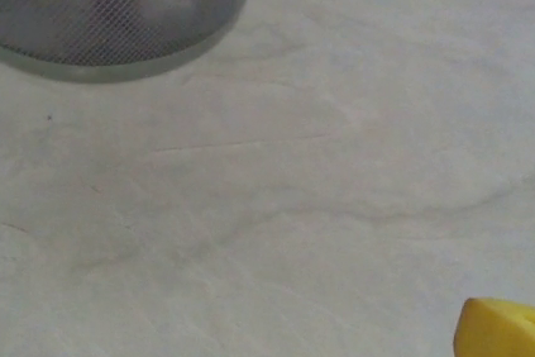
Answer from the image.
fingertip distance (the bin at 85,25) - 19 cm.
